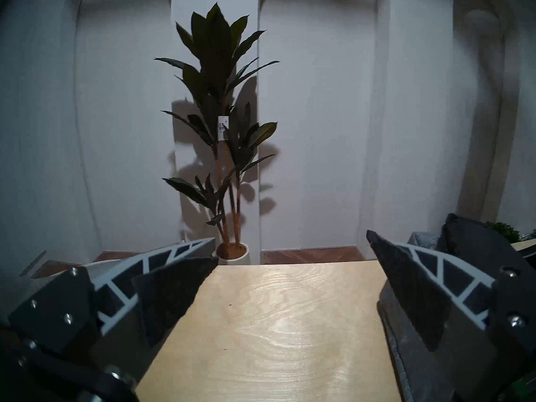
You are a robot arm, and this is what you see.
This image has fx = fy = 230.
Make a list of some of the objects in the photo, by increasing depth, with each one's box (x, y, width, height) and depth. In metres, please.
1. gray fabric: [407, 232, 33, 18]; 0.302 m
2. green potted plant: [156, 3, 122, 261]; 1.173 m
3. white plant pot: [212, 242, 39, 23]; 1.383 m
4. green potted plant: [486, 221, 34, 23]; 1.559 m

